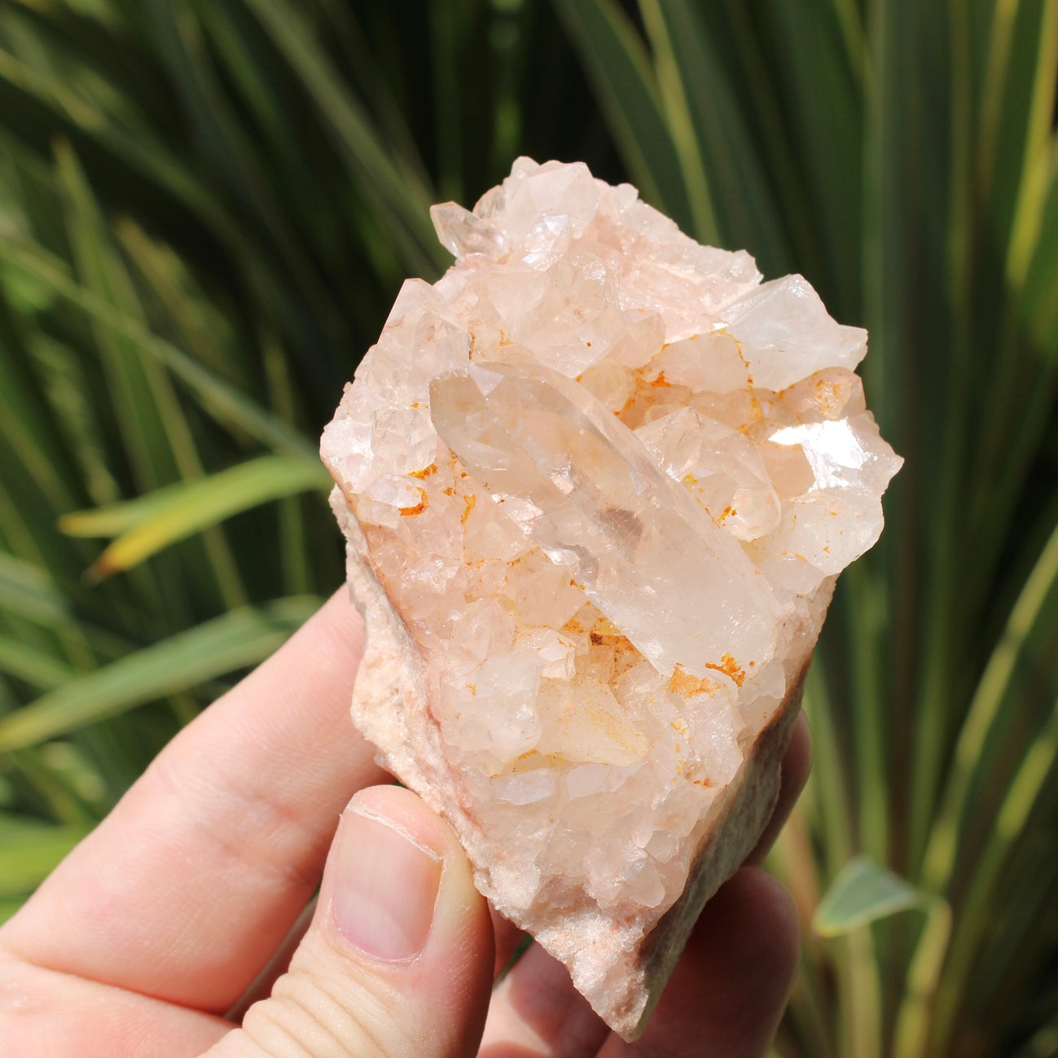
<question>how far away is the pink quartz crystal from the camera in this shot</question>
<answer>185 mm</answer>
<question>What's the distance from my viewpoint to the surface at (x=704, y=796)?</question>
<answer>188 mm</answer>
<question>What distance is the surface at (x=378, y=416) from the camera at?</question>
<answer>195 mm</answer>
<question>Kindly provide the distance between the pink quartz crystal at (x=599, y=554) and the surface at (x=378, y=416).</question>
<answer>30 mm</answer>
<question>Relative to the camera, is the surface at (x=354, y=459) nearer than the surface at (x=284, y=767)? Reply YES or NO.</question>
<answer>YES</answer>
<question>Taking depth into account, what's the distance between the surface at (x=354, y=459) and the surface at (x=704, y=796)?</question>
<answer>54 mm</answer>
